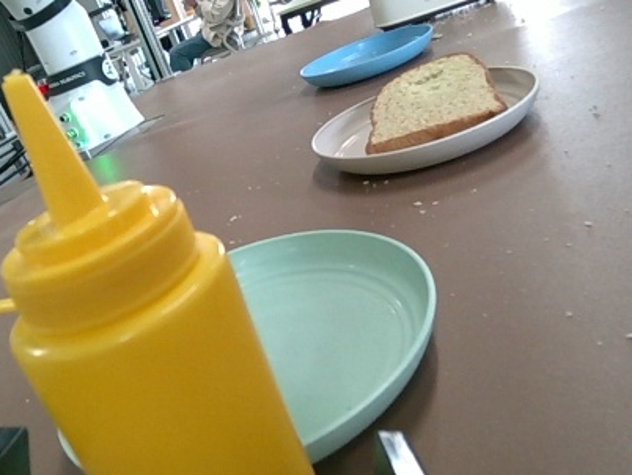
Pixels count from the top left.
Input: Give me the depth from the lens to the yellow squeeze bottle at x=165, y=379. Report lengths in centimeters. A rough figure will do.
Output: The camera is 11cm from the yellow squeeze bottle at x=165, y=379.
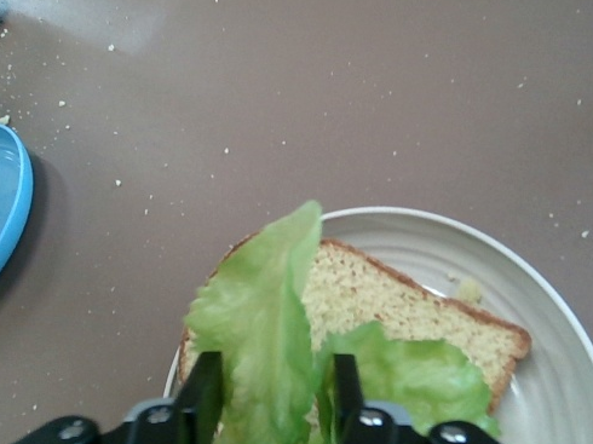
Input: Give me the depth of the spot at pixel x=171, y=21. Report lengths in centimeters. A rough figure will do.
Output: The camera is 43cm from the spot at pixel x=171, y=21.
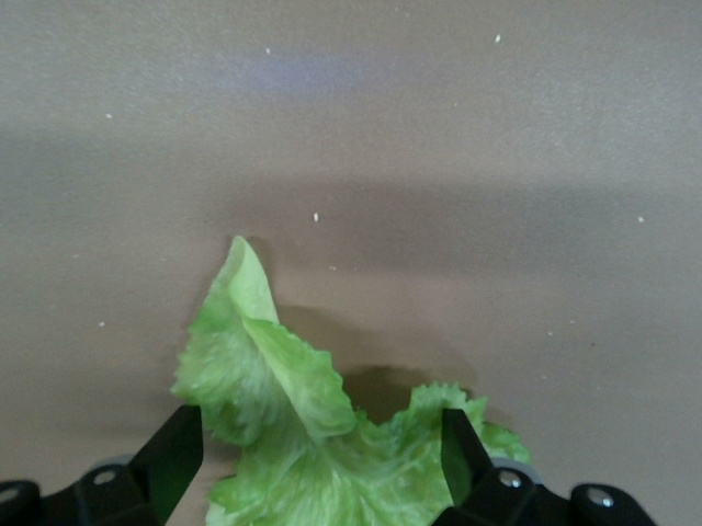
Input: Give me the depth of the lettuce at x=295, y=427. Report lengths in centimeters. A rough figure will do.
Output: The camera is 15cm from the lettuce at x=295, y=427.
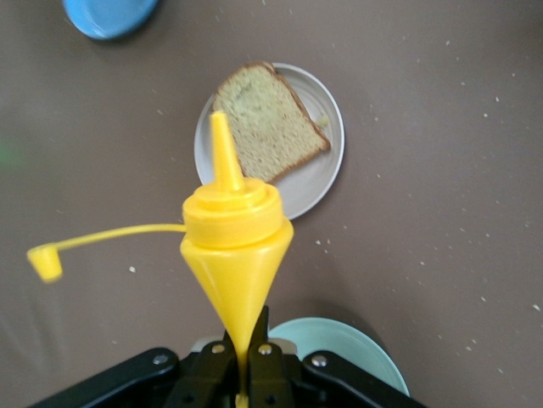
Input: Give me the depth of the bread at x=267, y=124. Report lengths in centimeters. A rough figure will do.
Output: The camera is 40cm from the bread at x=267, y=124.
